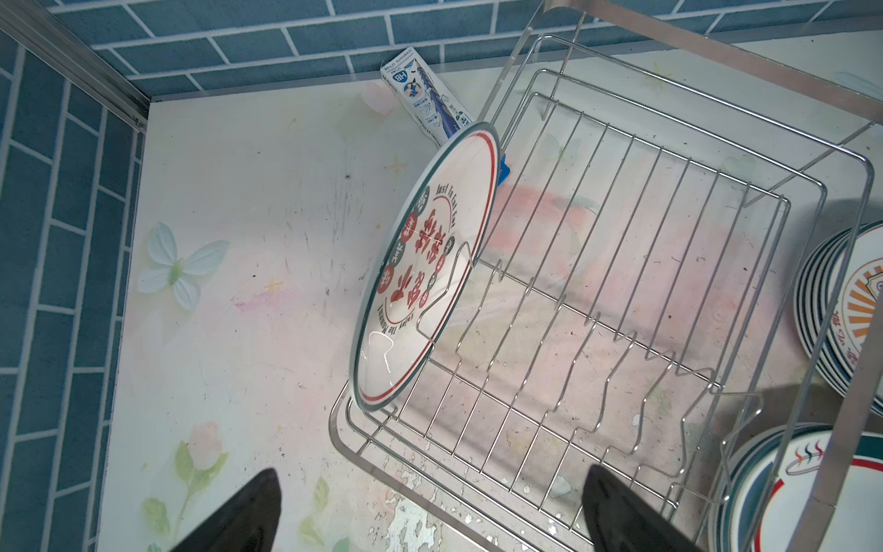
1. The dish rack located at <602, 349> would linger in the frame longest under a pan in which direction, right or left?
right
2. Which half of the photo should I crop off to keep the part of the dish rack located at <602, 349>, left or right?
left
